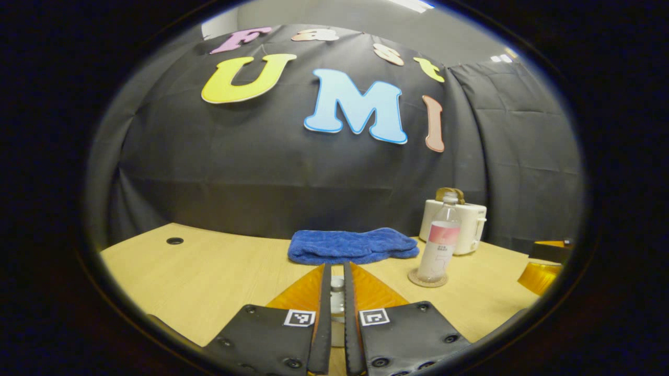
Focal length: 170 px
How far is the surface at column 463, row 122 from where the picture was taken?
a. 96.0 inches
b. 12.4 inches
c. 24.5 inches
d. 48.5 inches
c. 24.5 inches
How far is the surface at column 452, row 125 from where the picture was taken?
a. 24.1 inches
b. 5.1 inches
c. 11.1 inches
a. 24.1 inches
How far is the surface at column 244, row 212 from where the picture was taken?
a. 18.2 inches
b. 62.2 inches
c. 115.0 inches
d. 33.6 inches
a. 18.2 inches
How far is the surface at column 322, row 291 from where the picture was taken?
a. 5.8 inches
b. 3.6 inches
b. 3.6 inches
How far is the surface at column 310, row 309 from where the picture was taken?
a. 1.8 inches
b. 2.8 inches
b. 2.8 inches
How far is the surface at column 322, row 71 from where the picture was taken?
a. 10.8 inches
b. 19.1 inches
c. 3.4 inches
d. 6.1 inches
b. 19.1 inches
